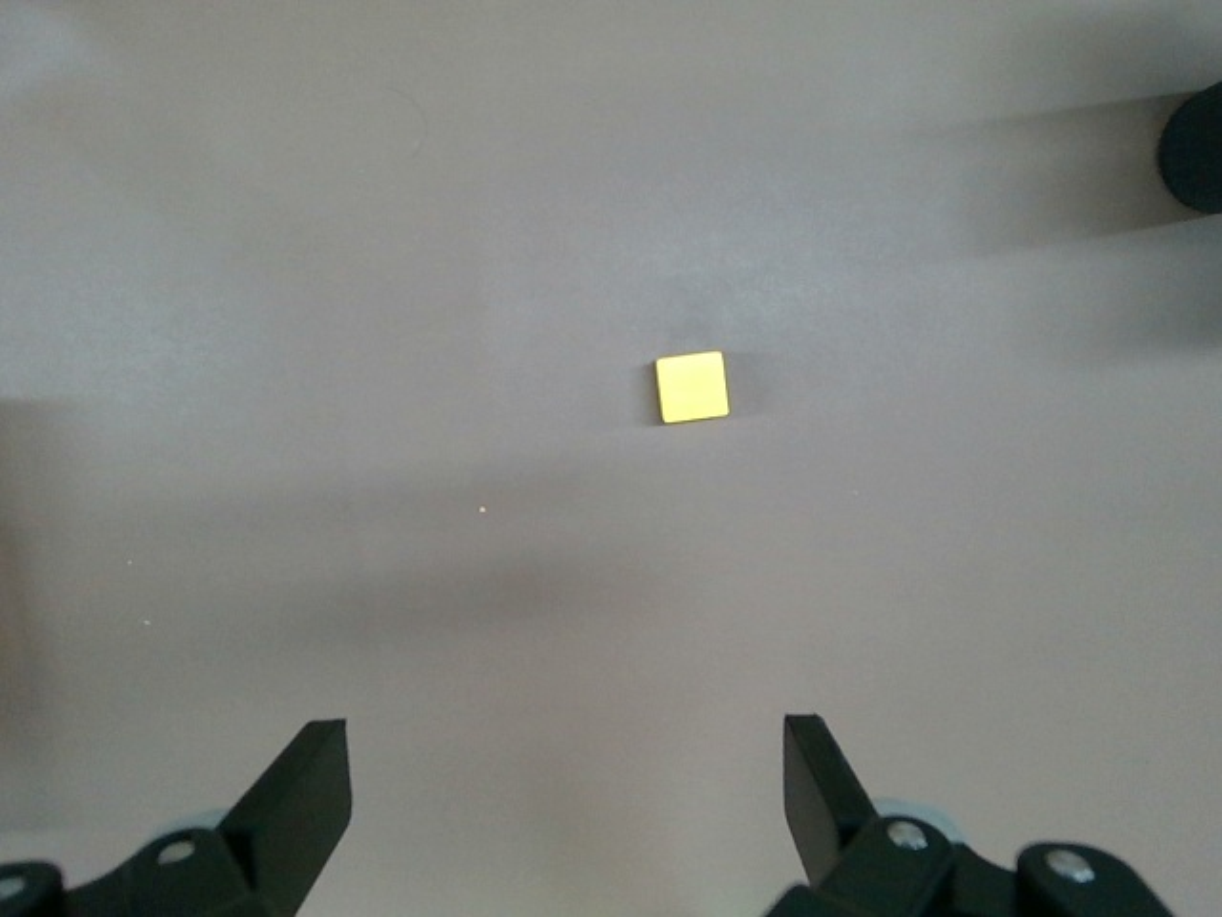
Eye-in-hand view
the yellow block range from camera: 57.0 centimeters
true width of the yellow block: 5.6 centimeters
